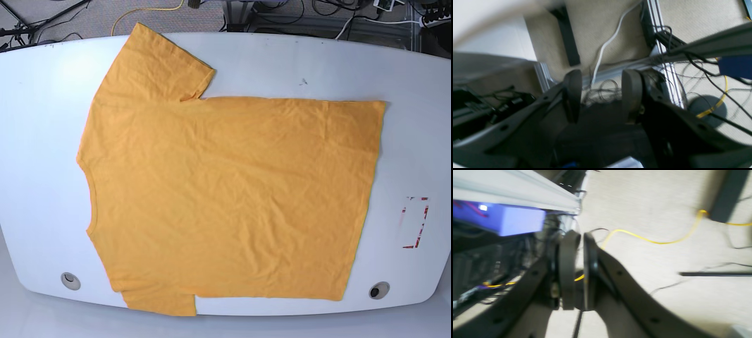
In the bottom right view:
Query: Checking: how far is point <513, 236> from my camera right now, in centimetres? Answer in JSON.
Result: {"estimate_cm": 71.1}
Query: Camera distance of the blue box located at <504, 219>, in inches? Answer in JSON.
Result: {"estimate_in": 8.2}
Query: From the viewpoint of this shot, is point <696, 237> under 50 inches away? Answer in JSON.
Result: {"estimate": true}
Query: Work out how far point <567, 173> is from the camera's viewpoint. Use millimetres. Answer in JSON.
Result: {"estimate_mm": 784}
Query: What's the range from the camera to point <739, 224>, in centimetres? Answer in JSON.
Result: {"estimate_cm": 87.1}
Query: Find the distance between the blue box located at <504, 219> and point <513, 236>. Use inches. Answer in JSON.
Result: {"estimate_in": 22.1}
